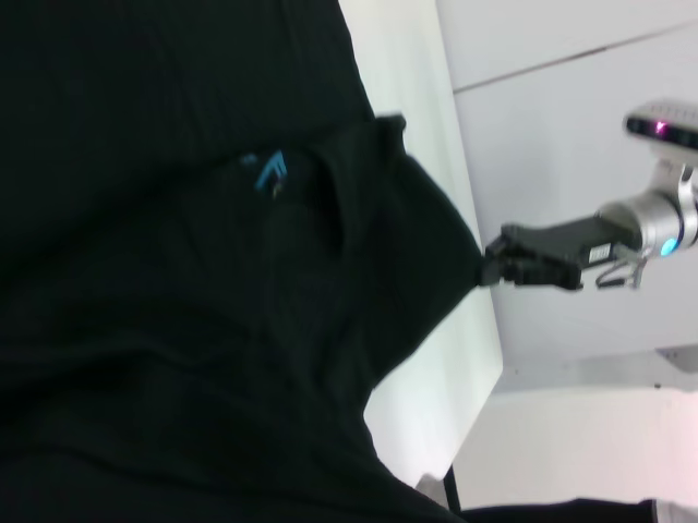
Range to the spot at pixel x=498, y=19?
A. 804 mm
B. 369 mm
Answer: A. 804 mm
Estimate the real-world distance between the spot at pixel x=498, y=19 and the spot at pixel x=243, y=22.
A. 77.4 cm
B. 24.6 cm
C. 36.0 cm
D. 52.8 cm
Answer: D. 52.8 cm
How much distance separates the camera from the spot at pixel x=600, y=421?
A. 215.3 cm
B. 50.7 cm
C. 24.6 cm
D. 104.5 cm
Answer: D. 104.5 cm
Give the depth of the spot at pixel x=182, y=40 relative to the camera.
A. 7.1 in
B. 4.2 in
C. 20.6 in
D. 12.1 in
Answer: D. 12.1 in
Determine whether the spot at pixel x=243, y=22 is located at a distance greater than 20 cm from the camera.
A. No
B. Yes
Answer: B. Yes
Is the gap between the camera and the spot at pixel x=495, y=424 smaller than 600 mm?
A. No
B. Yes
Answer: A. No
